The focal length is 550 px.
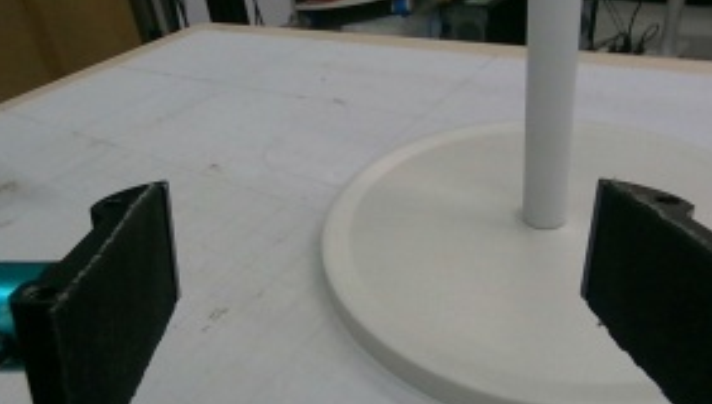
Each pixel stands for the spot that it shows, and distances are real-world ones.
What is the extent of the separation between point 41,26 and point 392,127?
1.810 metres

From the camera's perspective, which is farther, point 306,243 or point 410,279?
point 306,243

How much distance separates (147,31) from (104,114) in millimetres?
1776

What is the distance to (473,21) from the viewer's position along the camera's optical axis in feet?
5.472

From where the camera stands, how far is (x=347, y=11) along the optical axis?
281.4 cm

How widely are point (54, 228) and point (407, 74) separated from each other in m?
0.295

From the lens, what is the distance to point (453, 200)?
0.280 metres

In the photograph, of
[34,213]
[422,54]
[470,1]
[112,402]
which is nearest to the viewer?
[112,402]

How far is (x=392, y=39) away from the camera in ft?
1.818

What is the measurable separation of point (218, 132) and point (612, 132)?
26.9 centimetres

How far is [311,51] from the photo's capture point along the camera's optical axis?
55.2cm

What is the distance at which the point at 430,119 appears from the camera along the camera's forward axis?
0.388 meters

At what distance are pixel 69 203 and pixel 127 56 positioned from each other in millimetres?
341

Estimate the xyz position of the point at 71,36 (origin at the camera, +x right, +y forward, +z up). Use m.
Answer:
(-0.986, 1.830, 0.575)

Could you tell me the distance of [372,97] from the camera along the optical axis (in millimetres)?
433

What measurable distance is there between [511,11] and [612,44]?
574 mm

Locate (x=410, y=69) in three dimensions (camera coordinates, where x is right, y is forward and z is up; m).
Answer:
(0.046, 0.475, 0.115)

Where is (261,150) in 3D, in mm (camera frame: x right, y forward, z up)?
(-67, 381, 36)

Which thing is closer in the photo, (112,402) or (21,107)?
(112,402)

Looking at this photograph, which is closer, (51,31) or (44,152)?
(44,152)

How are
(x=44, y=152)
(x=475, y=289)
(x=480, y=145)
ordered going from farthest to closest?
(x=44, y=152) > (x=480, y=145) > (x=475, y=289)

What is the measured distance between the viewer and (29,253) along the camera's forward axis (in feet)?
1.004

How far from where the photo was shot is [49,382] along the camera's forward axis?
6.5 centimetres
